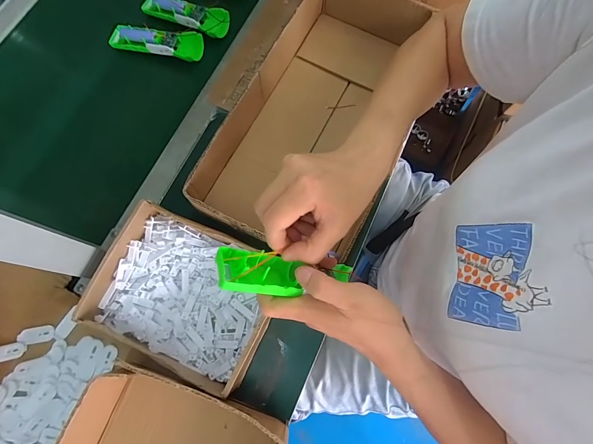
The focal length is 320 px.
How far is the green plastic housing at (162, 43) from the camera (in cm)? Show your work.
Edge pixels: (112, 33), (204, 49)
Physical size ≈ 15.6 cm
Size in the image = √((204 - 112)² + (49 - 33)²) = 93 px
Distance from the camera = focal length · physical size / size in the image = 320 · 15.6 / 93 = 53.7 cm
